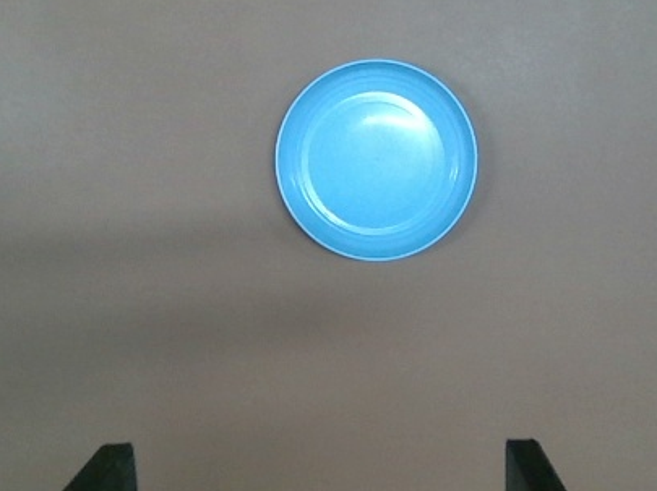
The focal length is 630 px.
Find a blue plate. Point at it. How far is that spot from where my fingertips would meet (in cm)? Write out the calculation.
Where the fingertips would meet: pixel (321, 449), depth ≈ 16.4 cm
Blue plate: pixel (377, 141), depth ≈ 62.8 cm
Forward = object depth - fingertip depth = 62.8 - 16.4 = 46.4 cm
Right of the fingertips ≈ 2.5 cm
Down from the fingertips ≈ -13.9 cm
Straight-line distance = sqrt(forward^2 + right^2 + down^2) = sqrt(46.4^2 + 2.5^2 + (-13.9)^2) = 48.5 cm
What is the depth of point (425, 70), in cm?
62.4
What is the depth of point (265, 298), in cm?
66.3
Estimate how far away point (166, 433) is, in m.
0.691
